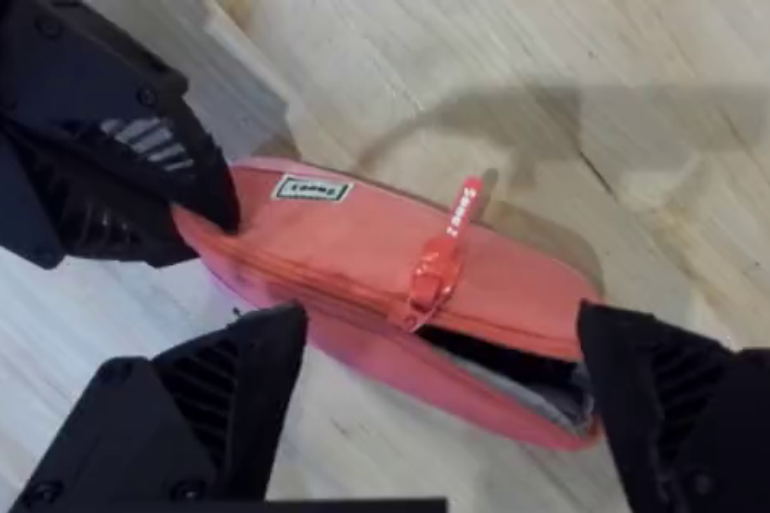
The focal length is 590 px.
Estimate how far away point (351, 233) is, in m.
0.259
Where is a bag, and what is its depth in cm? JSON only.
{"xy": [440, 305], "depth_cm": 24.5}
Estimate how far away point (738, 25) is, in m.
0.289
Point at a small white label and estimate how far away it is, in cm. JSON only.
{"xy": [296, 186], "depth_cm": 27.4}
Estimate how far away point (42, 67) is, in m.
0.199
